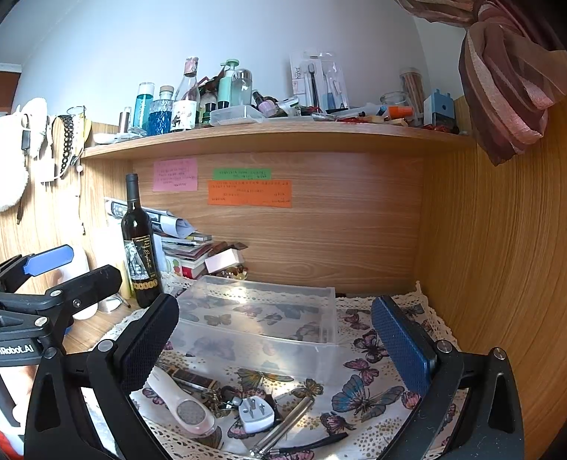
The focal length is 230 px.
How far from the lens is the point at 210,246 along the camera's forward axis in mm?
532

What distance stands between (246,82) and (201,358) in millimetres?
496

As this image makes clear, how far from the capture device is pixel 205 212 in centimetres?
56.0

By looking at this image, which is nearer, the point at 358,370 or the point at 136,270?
the point at 358,370

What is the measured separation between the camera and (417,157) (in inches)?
17.75

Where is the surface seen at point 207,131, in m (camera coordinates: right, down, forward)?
(-0.109, -0.143, 0.301)

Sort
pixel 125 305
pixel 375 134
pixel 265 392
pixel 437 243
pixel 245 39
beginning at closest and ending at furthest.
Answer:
1. pixel 265 392
2. pixel 375 134
3. pixel 437 243
4. pixel 125 305
5. pixel 245 39

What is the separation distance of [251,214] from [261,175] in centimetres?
9.5

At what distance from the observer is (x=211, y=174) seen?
0.54m

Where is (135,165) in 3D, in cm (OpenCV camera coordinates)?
(-42.9, -19.1, 55.6)

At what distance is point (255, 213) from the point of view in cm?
54.2

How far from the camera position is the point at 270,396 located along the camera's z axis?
0.24 metres

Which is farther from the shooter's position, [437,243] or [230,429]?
[437,243]

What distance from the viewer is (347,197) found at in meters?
0.50

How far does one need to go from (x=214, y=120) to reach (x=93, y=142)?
1.196ft

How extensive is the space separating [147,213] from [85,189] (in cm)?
19.6

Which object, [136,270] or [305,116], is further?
[136,270]

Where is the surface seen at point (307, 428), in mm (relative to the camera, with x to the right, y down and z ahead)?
(30, 226, 189)

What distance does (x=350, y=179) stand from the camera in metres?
0.49

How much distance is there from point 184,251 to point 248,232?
163mm

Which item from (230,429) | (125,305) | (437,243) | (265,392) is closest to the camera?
(230,429)

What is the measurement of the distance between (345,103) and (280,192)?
0.824 ft

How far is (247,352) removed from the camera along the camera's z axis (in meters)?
0.28
